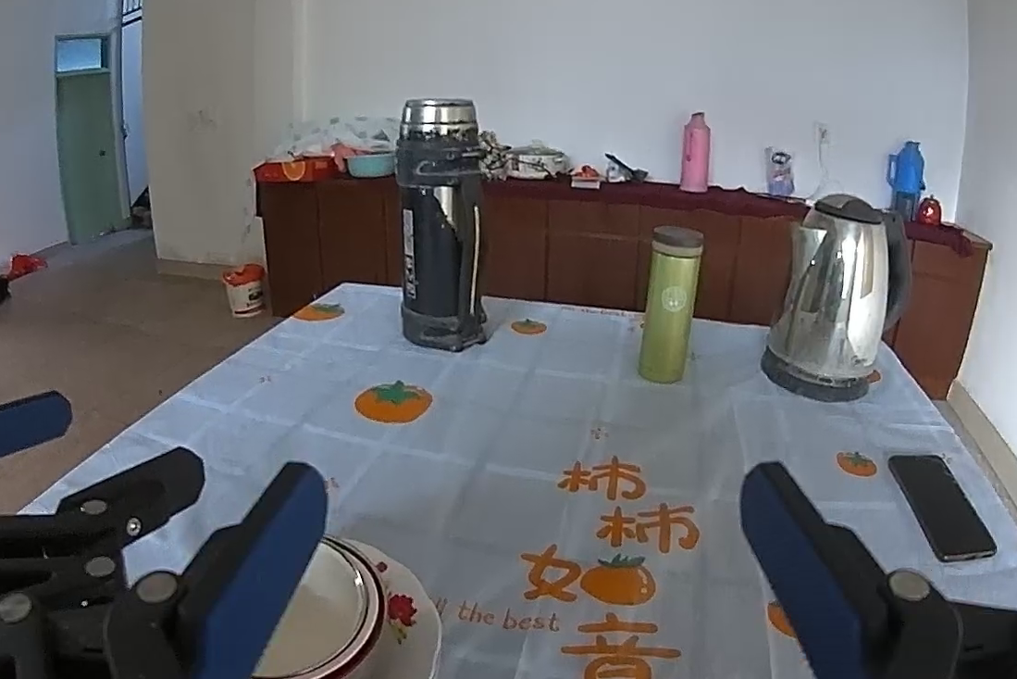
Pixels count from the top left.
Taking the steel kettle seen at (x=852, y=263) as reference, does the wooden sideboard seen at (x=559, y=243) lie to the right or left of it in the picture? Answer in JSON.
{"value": "left"}
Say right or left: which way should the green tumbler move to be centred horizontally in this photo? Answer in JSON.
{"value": "left"}
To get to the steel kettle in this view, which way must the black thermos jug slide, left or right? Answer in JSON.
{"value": "right"}
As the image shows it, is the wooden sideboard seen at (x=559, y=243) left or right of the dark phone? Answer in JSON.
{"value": "left"}
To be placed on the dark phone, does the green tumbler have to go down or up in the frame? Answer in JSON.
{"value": "down"}
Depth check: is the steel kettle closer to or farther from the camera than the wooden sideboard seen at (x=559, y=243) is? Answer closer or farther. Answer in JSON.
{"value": "closer"}
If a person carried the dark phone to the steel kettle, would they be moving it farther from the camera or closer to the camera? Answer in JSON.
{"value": "farther"}
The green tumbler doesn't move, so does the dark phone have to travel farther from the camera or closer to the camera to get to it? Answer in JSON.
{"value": "farther"}
